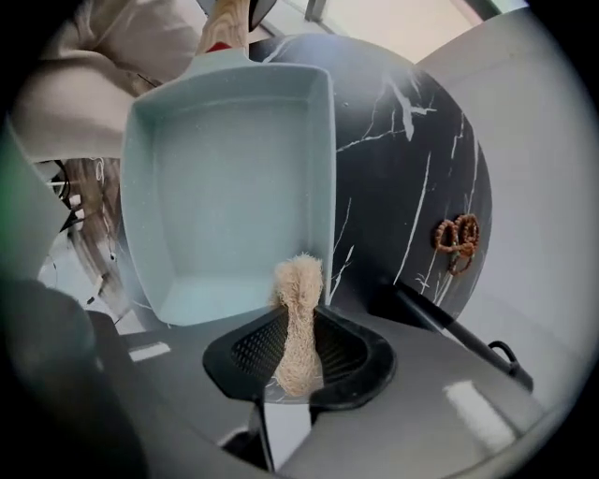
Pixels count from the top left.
Nearer to camera: the tan fibre scrubber at <298, 323>, or the round black marble table at <413, 141>? The tan fibre scrubber is closest.
Range to the pale blue square pan at <233, 178>? 0.106 m.
From the camera's point of view, is pixel <361, 163> or pixel <324, 327> farther away? Pixel <361, 163> is the more distant one.
how far away is pixel <361, 163> from pixel <351, 309> That's roughly 0.172 m.
